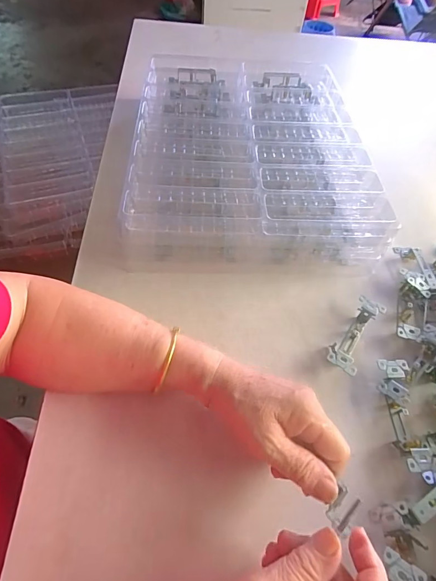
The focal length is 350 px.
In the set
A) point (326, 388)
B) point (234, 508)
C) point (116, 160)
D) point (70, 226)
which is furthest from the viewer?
point (70, 226)

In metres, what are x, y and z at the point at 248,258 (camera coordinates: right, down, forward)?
(0.042, -0.046, 0.476)

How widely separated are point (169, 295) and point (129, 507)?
8.61 inches

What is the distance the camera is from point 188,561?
314 mm

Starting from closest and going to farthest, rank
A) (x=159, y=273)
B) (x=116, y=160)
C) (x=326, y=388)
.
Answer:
(x=326, y=388), (x=159, y=273), (x=116, y=160)

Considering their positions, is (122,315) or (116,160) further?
(116,160)

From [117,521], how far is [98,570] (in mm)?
32

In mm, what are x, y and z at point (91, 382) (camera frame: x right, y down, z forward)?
(-120, 85, 352)

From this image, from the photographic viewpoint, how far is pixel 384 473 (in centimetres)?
35.6

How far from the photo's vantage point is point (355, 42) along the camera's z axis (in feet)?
3.252

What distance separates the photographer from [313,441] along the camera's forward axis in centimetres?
29.8

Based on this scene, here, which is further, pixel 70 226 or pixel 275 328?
pixel 70 226

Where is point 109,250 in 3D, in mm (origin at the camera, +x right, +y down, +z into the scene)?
(-145, -56, 477)

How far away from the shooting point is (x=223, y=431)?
36.4 cm

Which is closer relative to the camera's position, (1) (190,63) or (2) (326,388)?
(2) (326,388)

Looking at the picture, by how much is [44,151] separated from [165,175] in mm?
477

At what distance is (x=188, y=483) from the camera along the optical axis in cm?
34.4

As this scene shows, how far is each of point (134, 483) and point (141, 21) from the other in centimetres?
105.7

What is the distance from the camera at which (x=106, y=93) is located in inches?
38.24

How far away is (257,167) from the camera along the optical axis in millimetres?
469

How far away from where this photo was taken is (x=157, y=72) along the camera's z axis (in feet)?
2.035

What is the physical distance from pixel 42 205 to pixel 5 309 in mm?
465
